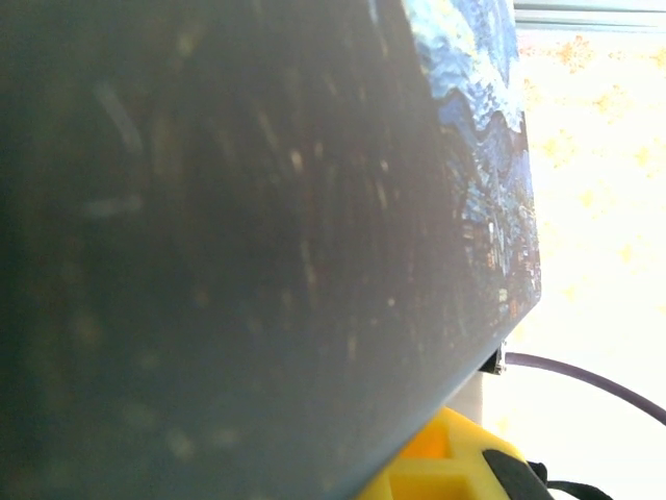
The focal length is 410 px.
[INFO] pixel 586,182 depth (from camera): 60 cm
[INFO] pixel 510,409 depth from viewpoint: 60 cm
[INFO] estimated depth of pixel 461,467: 6 cm
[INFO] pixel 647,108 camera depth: 59 cm
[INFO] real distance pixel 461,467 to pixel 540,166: 66 cm
